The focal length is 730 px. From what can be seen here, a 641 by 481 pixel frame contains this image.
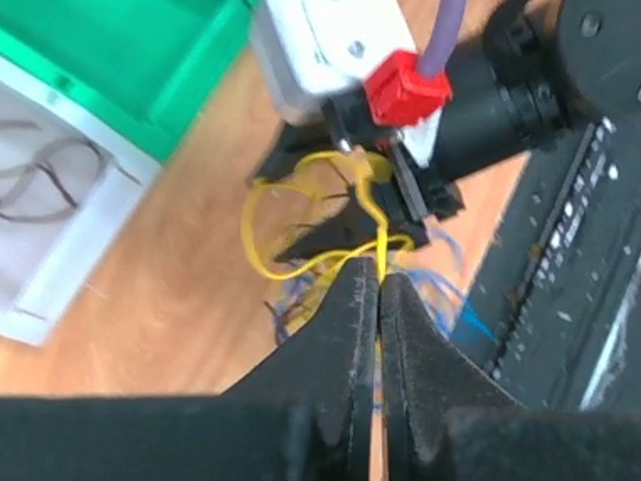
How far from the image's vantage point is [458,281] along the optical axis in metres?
0.470

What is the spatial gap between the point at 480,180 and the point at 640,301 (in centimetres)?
13.7

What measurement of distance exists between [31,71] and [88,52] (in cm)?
8.5

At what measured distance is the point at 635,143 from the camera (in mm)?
488

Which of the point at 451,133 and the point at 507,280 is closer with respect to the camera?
the point at 451,133

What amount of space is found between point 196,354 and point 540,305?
8.80 inches

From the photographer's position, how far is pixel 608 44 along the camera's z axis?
20.9 centimetres

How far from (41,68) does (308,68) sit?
0.209 m

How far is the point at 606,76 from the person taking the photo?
0.211 metres

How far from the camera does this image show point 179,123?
1.387ft

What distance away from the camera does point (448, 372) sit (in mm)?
90

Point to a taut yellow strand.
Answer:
[384, 222]

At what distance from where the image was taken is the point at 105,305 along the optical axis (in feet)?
1.474

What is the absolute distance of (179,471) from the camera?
0.034 m

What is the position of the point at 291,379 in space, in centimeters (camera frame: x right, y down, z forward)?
(-0.3, 1.6, 8.9)

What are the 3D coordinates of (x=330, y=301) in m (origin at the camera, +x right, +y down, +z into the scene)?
(0.002, 0.010, 0.121)

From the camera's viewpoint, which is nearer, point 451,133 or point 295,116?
point 295,116

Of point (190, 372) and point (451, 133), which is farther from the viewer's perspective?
point (190, 372)
